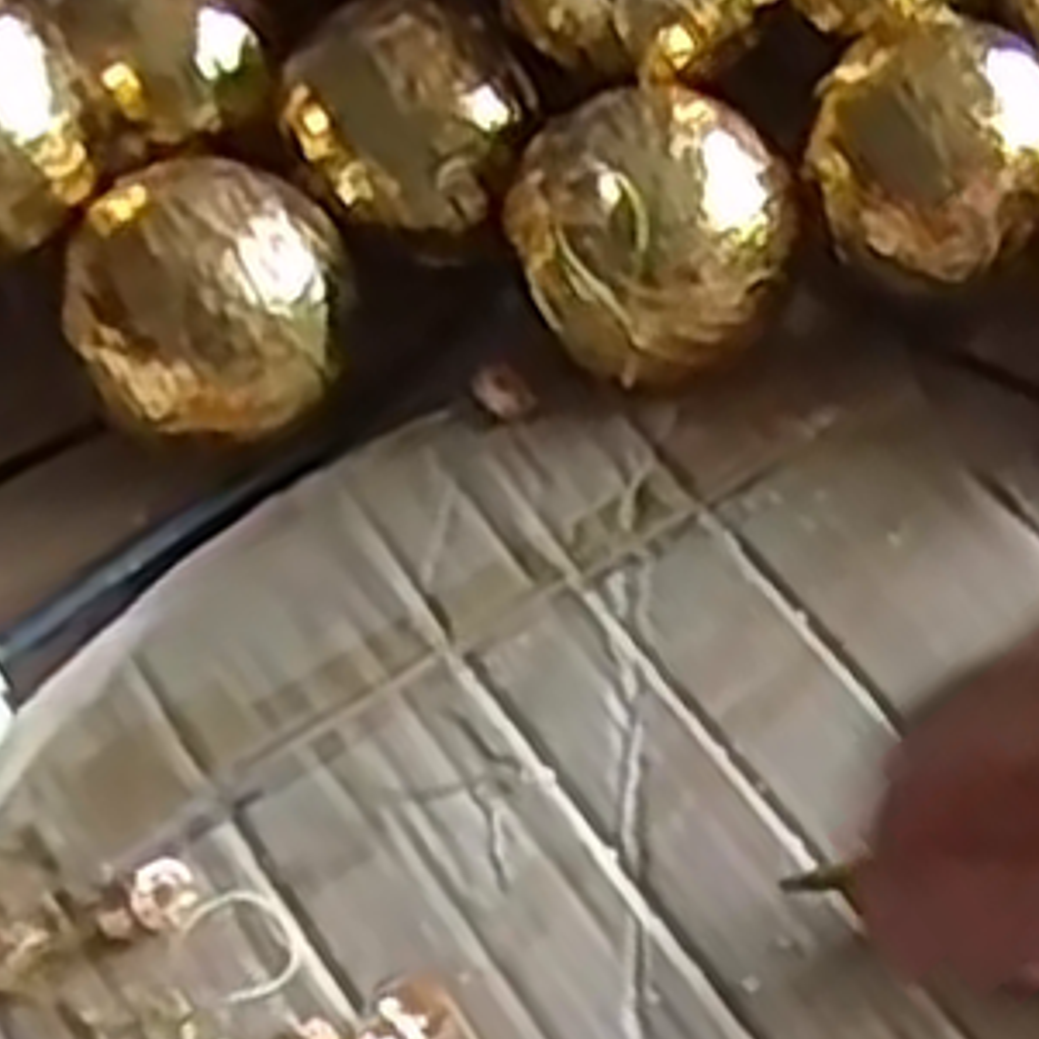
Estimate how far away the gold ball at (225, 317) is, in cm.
56.0
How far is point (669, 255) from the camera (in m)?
0.527
